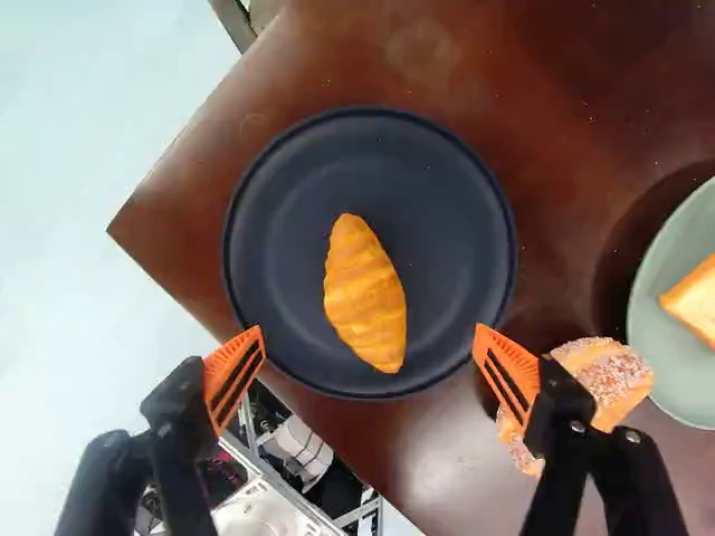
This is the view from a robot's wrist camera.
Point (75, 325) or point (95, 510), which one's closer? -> point (95, 510)
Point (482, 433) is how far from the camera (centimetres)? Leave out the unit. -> 27.6
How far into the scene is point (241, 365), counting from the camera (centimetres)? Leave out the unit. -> 15.1
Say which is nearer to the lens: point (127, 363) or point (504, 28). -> point (504, 28)
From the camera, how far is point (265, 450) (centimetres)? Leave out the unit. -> 68.9
